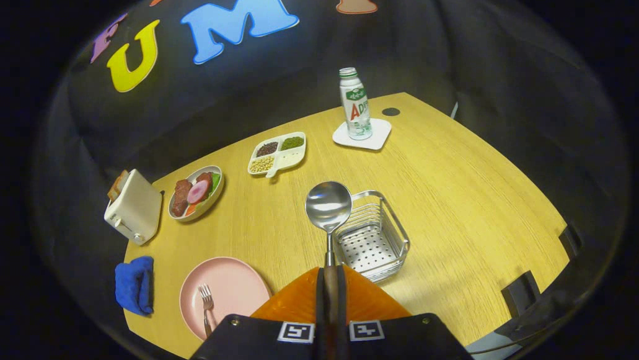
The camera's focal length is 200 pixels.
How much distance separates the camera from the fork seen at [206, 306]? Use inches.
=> 9.4 in
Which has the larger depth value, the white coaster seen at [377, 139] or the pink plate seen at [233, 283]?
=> The white coaster
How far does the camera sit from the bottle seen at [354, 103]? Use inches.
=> 16.1 in
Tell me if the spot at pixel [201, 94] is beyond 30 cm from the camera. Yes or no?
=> Yes
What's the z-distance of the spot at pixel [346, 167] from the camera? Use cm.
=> 42.2 cm
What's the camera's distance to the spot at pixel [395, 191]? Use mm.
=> 333 mm
